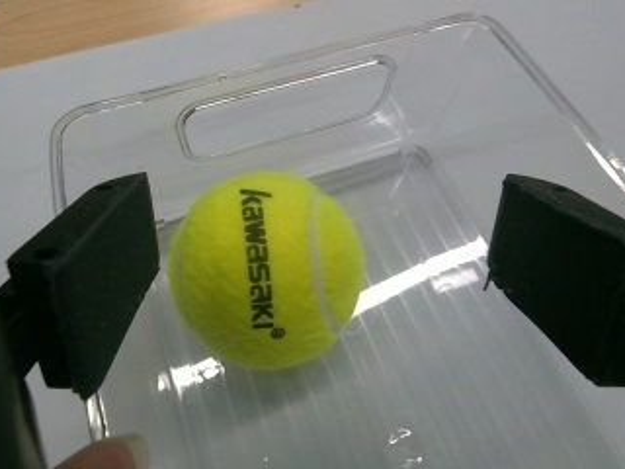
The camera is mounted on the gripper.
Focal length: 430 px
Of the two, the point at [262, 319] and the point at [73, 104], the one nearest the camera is the point at [262, 319].
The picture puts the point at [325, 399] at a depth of 6 inches.
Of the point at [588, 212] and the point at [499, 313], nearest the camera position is the point at [588, 212].
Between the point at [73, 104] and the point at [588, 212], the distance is 10 inches.
